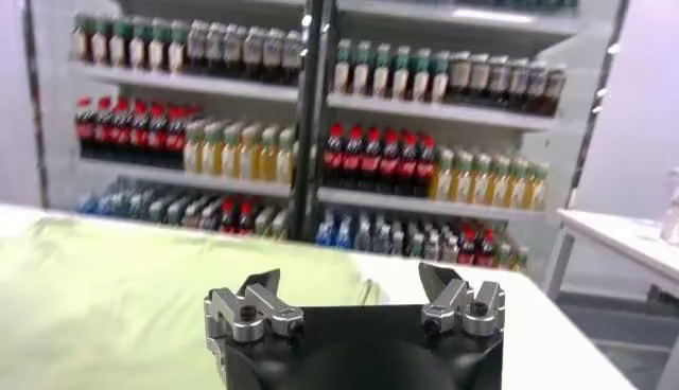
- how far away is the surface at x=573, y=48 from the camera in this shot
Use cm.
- About 119.7 cm.
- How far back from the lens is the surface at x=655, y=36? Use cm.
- About 165.9 cm.
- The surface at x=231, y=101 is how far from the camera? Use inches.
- About 52.4 in.
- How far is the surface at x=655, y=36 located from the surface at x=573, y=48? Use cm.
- About 86.6 cm.
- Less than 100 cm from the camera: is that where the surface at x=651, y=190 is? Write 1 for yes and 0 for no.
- 0
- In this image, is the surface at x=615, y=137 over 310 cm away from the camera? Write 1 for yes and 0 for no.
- 0
